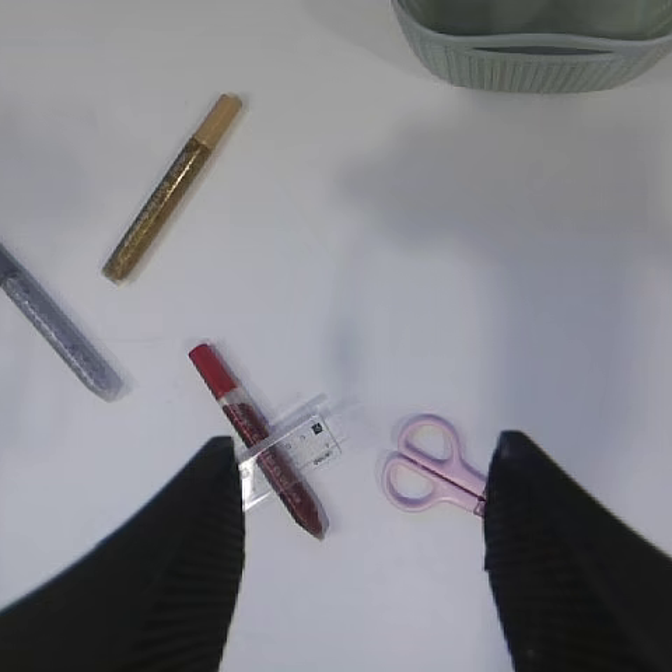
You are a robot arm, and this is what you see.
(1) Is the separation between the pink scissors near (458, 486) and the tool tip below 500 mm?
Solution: yes
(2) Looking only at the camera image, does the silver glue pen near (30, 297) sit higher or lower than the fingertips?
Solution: higher
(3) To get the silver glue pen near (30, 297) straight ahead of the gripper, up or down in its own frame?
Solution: down
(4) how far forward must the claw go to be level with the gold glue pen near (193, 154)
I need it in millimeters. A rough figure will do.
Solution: 313 mm
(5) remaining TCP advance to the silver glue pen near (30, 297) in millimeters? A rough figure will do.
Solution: 288 mm
